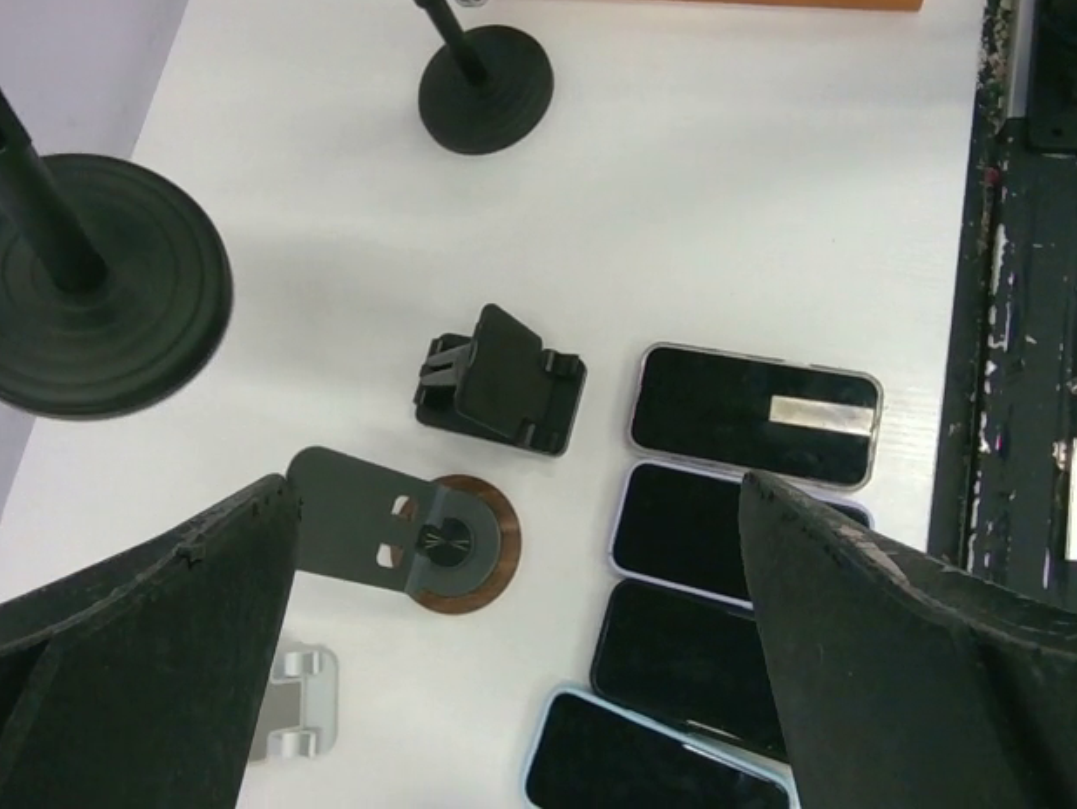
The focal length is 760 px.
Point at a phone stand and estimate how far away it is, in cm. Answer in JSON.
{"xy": [501, 386], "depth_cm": 46.1}
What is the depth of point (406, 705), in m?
0.497
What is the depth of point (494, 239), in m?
0.571
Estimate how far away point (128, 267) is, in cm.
33.0
